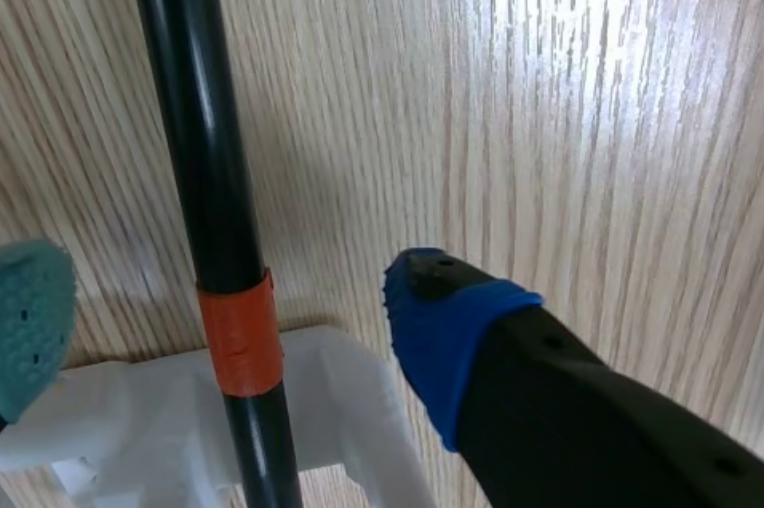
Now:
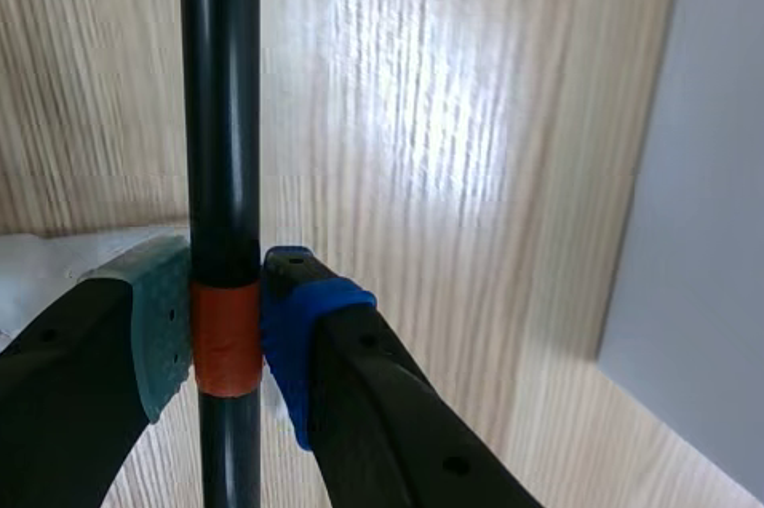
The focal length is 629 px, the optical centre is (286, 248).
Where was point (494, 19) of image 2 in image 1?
[713, 37]
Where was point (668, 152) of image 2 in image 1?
out of view
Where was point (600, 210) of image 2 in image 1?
out of view
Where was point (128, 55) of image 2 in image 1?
hidden
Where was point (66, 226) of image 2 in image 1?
[152, 347]
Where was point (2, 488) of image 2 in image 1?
on the gripper
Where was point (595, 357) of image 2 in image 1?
out of view
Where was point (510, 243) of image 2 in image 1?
[720, 314]
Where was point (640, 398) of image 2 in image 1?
out of view
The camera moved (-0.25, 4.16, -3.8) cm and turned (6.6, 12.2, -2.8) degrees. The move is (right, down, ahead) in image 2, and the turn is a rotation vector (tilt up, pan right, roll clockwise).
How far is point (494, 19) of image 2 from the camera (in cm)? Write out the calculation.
Match in image 1: (713, 37)
Lens distortion: too large to triangulate
Depth ≈ 17.4 cm
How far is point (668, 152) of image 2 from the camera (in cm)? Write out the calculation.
Match in image 1: out of view, so can't triangulate
Depth ≈ 19.4 cm
